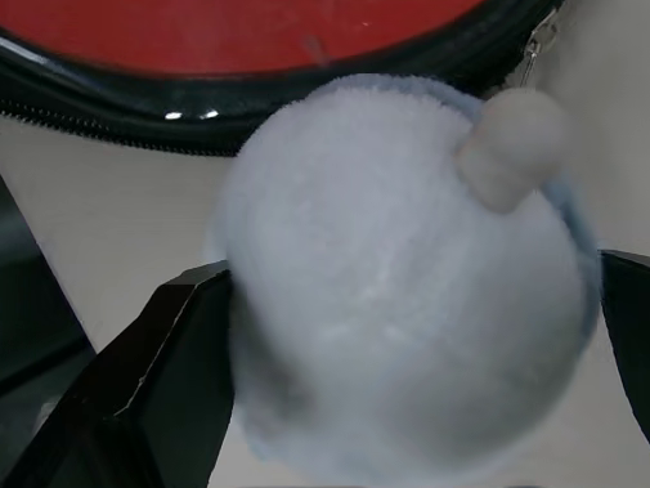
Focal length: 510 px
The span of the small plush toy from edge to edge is 6.6cm.
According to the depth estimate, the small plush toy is 7.2cm from the camera.
